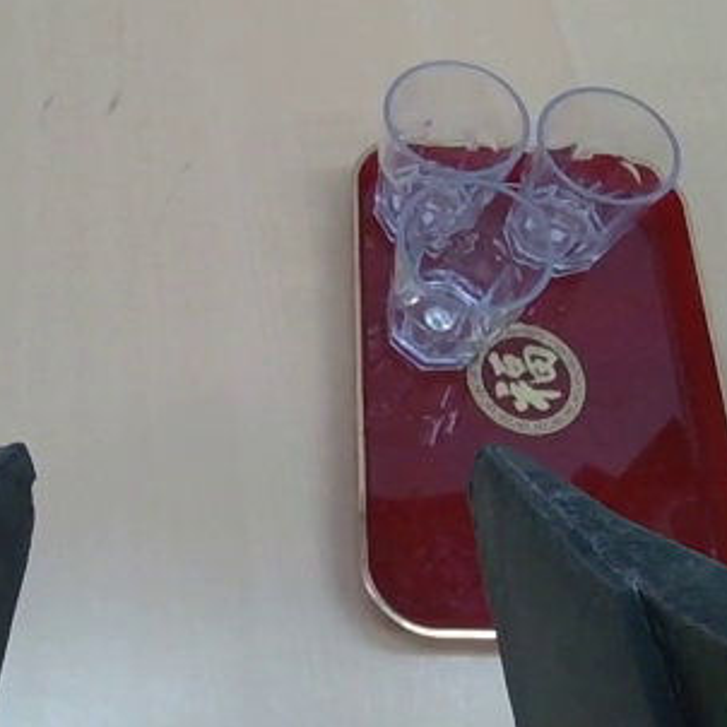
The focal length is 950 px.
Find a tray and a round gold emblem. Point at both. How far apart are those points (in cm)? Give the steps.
Tray: at (622, 458), depth ≈ 41.3 cm
Round gold emblem: at (525, 376), depth ≈ 42.7 cm
Gap in the image plane ≈ 5.3 cm
Depth gap = 42.7 - 41.3 = 1.4 cm
Straight-line distance = sqrt(gap in the image plane^2 + depth gap^2) = sqrt(5.3^2 + 1.4^2) = 5.5 cm
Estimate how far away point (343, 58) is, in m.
0.507
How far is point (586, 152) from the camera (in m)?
0.463
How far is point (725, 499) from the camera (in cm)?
40.4
